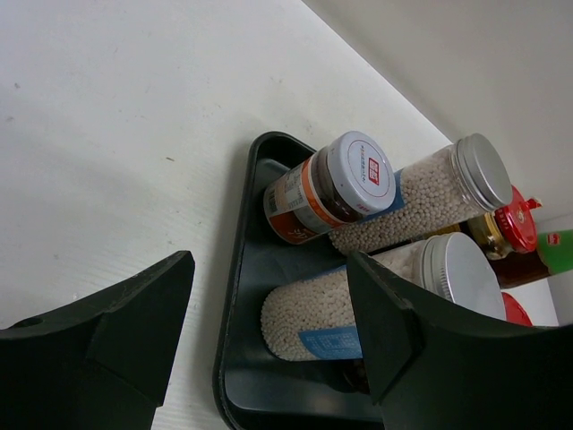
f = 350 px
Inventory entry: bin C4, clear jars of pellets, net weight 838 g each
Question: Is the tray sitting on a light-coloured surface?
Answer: Yes, it is.

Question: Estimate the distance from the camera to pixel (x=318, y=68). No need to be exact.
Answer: roughly 435mm

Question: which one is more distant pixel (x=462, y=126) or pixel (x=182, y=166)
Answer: pixel (x=462, y=126)

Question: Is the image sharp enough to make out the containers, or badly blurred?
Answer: Sharp enough to make them out.

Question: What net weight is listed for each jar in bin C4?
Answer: The listed net weight is 838 g each.

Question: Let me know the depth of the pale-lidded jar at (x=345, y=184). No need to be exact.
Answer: roughly 231mm

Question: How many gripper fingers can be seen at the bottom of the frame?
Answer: Two gripper fingers are visible.

